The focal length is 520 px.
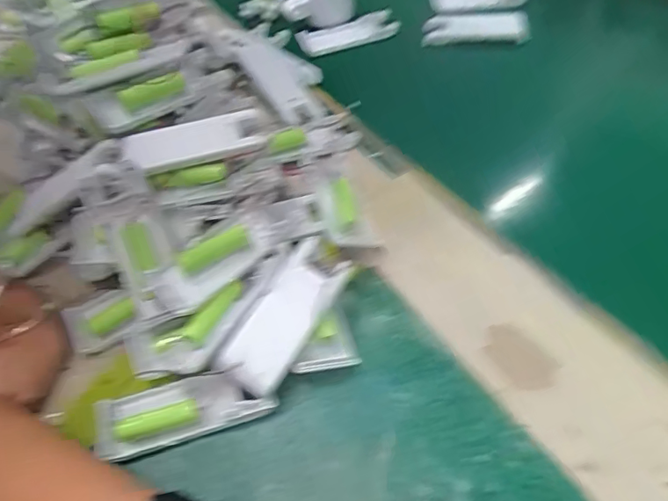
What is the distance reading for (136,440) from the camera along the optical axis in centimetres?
31.5

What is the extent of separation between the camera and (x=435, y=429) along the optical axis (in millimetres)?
309

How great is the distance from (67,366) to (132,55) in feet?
0.770

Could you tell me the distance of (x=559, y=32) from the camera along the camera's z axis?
77.6 centimetres

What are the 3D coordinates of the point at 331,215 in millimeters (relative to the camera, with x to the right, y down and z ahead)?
(-2, -26, 392)

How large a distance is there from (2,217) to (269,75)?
280mm

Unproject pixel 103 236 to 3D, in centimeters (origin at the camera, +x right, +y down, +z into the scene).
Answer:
(-15.7, -0.9, 35.3)

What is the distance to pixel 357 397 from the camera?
32.7cm

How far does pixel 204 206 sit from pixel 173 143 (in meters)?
0.058

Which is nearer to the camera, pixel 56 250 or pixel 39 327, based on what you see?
pixel 39 327

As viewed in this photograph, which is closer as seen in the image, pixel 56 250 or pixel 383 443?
pixel 383 443

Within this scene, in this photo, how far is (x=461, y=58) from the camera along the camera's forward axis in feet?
2.064

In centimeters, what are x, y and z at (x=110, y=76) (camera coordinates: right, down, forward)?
(-16.2, -12.6, 37.7)

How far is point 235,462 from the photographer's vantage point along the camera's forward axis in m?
0.312

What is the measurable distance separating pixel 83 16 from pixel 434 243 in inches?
13.21

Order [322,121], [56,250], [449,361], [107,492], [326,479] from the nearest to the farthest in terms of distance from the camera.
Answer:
[107,492], [326,479], [449,361], [56,250], [322,121]

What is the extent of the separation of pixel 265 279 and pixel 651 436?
0.243 m

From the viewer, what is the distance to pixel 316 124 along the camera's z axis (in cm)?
46.8

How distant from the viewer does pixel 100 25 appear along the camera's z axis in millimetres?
412

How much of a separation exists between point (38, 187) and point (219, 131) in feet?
0.524

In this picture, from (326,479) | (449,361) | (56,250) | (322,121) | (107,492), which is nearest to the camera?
(107,492)

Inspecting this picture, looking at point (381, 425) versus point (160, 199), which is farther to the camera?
point (160, 199)

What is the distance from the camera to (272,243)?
0.346 m
